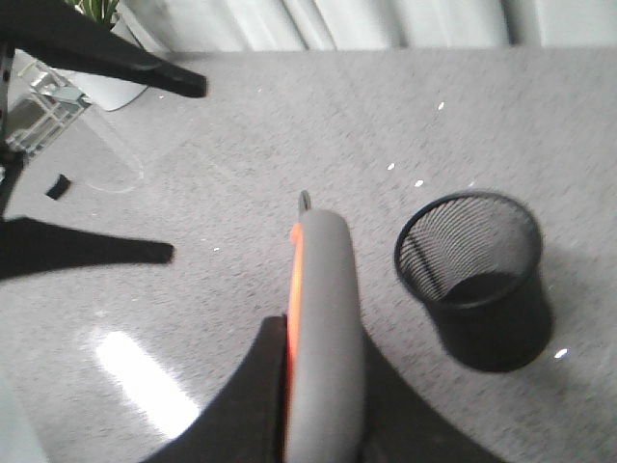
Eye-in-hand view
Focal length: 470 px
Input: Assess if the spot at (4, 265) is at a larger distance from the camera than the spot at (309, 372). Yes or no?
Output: Yes.
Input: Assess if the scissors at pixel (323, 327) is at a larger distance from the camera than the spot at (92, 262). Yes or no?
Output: No.
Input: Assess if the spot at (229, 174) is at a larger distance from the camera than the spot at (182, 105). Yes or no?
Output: No.
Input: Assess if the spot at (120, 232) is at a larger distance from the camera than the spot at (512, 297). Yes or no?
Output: Yes.
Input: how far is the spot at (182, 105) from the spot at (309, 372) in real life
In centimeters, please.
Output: 89.2
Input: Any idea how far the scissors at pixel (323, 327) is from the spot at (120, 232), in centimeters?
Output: 68.8
